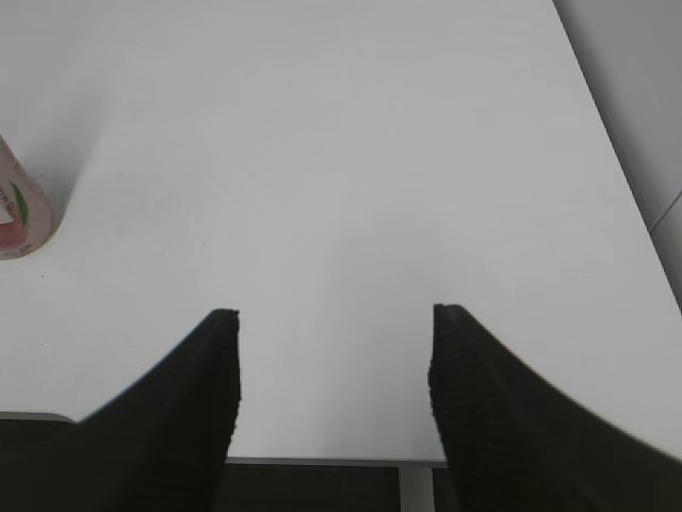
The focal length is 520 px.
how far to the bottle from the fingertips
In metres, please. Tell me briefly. 0.361 metres from the fingertips.
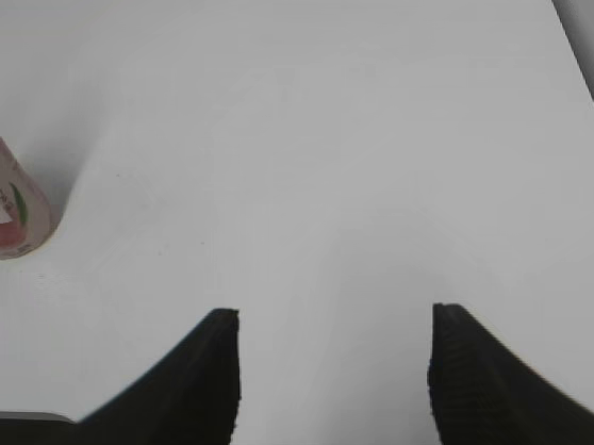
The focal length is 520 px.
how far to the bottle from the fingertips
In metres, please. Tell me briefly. 0.362 metres from the fingertips.
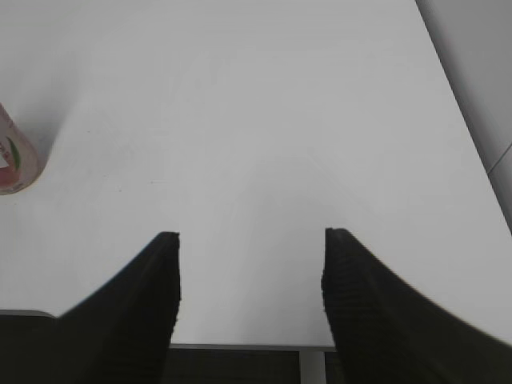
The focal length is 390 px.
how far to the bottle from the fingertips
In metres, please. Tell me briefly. 0.361 metres from the fingertips.
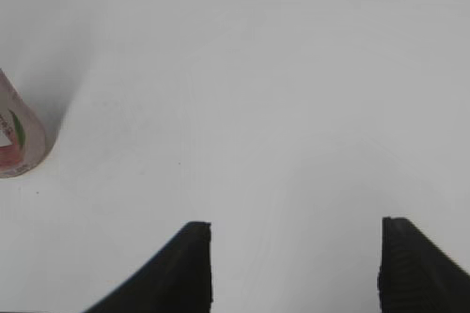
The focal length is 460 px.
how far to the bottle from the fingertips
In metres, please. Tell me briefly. 0.361 metres from the fingertips.
